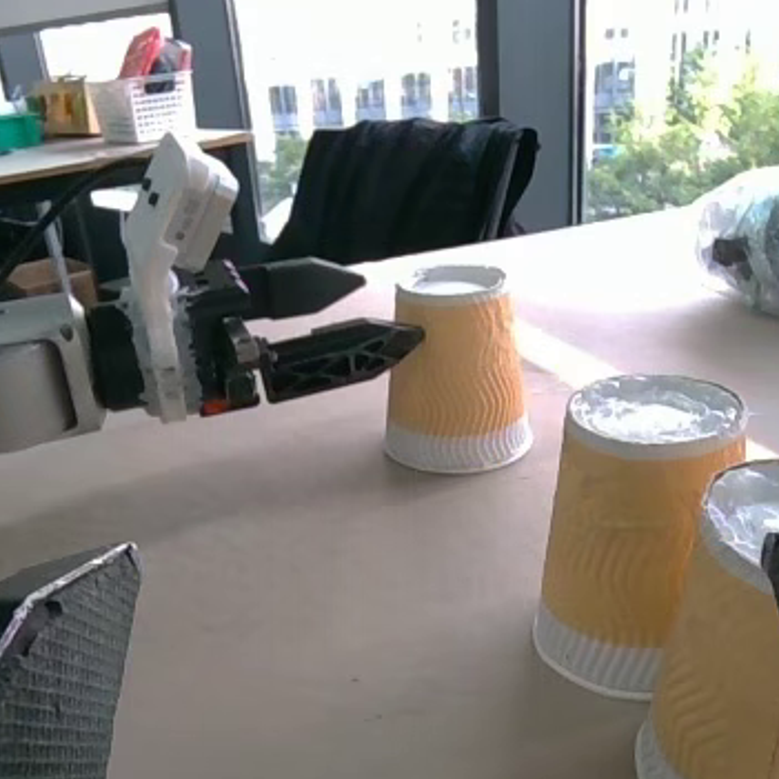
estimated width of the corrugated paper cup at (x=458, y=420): 6 cm.
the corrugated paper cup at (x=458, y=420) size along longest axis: 9 cm.
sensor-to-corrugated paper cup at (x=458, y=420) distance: 40 cm.
